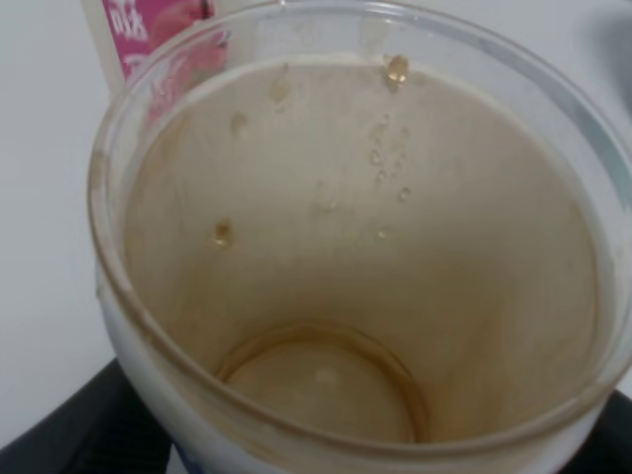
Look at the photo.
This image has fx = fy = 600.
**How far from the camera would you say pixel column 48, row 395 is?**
19.3cm

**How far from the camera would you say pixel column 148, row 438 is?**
10.9cm

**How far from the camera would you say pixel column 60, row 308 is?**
21.6cm

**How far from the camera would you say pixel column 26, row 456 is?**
7.6cm

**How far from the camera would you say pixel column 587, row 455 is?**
9.2cm

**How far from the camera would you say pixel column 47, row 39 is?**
32.9cm

